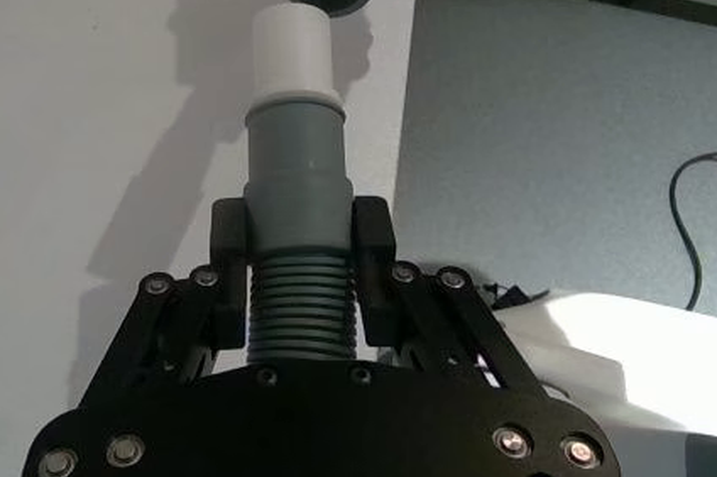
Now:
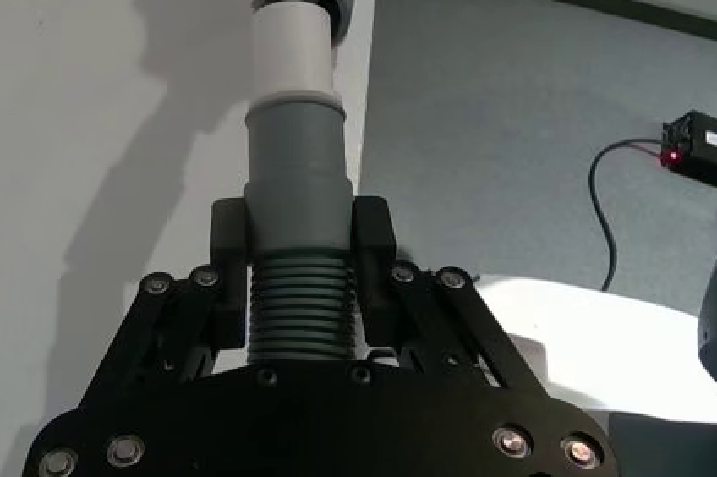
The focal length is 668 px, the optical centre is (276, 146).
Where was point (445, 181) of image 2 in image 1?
[514, 195]
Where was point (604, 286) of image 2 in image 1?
[689, 306]
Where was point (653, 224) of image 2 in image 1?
out of view
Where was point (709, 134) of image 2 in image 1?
out of view
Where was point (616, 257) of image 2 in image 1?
[701, 276]
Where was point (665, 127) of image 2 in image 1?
out of view
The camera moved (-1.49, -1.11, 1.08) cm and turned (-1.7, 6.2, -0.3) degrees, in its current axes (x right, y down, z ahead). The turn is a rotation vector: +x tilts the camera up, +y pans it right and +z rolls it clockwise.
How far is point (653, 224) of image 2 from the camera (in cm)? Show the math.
Same point in image 1: out of view, so can't triangulate
Depth: about 128.0 cm
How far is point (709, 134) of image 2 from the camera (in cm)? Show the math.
Same point in image 1: out of view, so can't triangulate
Depth: about 130.0 cm
